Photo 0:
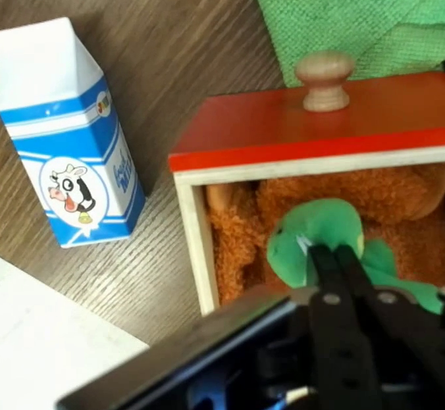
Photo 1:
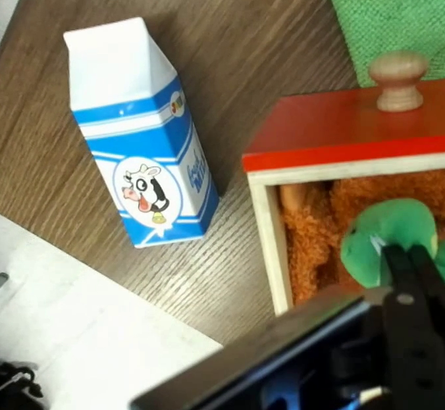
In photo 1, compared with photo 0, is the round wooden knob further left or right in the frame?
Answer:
Right
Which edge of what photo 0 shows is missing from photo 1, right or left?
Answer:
Right
